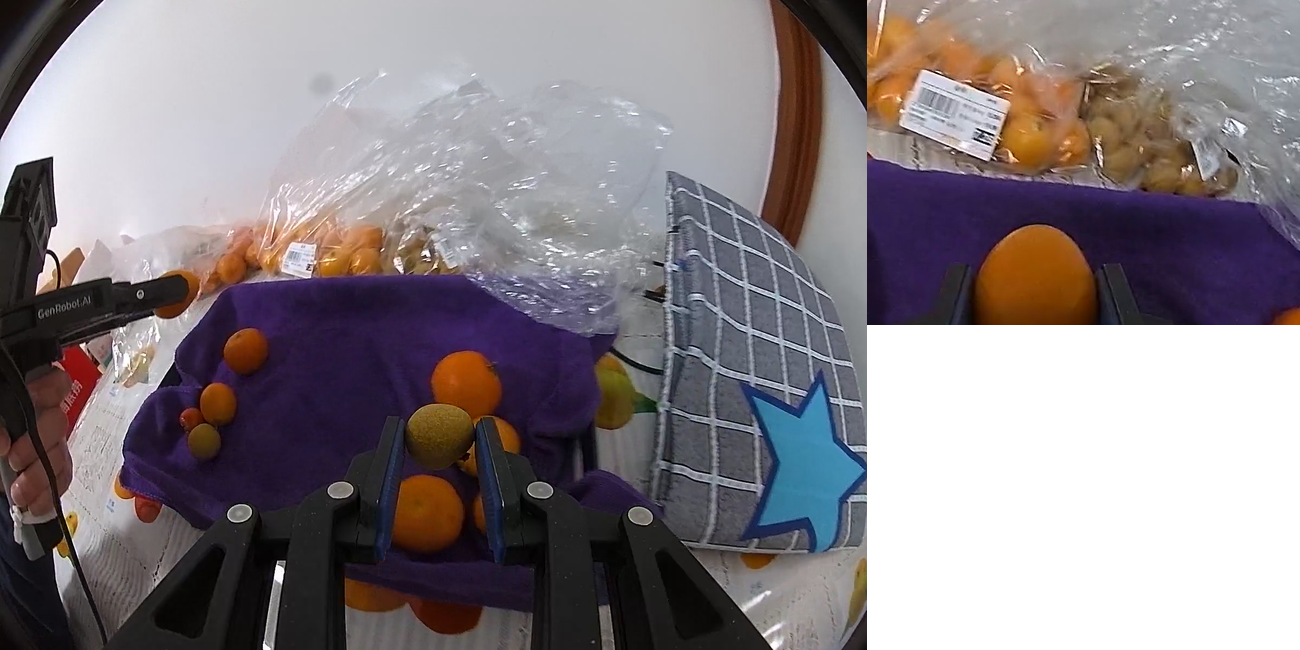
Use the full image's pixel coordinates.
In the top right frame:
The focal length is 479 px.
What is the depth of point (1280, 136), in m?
0.314
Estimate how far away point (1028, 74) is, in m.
0.295
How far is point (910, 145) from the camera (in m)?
0.279
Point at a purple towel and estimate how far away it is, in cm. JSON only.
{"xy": [902, 239], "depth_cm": 21.5}
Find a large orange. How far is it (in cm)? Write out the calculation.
Location: (1036, 301)
Endpoints: (975, 294), (1095, 294)
Size in the image = 1095 - 975 = 120 px
Real size ~ 2.8 cm
Depth = focal length * real size / size in the image = 479 * 2.8 / 120 = 11.2 cm
